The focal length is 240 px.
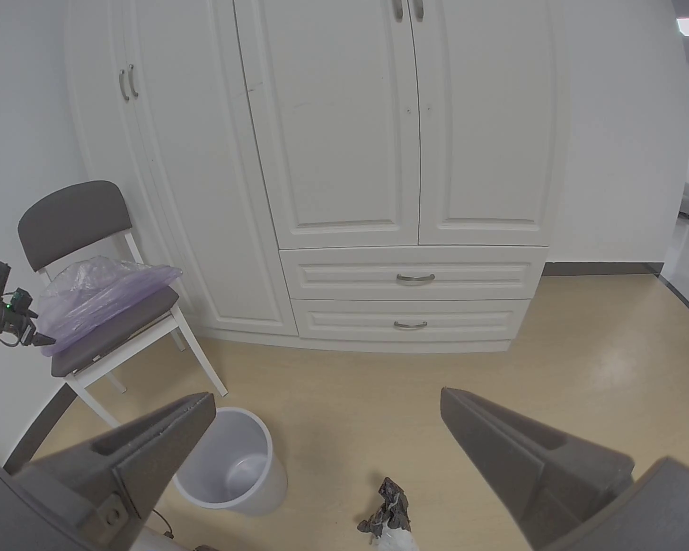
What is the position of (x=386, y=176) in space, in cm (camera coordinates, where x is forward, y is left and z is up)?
(56.9, -10.5, 23.8)

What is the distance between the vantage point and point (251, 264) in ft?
2.474

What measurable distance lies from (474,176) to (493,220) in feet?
0.432

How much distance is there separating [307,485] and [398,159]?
0.854 metres

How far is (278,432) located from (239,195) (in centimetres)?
71.7

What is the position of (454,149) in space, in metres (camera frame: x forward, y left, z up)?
(0.514, -0.263, 0.291)

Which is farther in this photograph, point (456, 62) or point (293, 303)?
point (293, 303)

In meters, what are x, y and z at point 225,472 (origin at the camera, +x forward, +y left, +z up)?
(0.517, 0.316, -0.549)

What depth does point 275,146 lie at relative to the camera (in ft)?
1.813

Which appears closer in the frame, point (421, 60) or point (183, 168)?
point (421, 60)

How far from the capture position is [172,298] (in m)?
0.548

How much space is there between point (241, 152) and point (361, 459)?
34.94 inches

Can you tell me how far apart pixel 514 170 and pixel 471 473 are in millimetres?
780

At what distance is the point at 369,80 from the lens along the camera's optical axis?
0.454 metres

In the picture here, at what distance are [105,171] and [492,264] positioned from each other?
1353mm

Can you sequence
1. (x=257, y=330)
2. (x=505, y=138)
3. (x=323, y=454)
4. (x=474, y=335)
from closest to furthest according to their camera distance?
(x=505, y=138)
(x=323, y=454)
(x=474, y=335)
(x=257, y=330)

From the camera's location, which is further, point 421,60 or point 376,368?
point 376,368

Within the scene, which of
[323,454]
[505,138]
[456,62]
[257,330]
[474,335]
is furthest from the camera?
[257,330]

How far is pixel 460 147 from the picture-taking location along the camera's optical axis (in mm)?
509

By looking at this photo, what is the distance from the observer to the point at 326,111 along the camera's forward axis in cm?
50.0

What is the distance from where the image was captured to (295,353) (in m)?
0.940

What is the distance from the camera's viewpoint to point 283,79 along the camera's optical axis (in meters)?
0.464

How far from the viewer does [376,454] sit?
0.590m
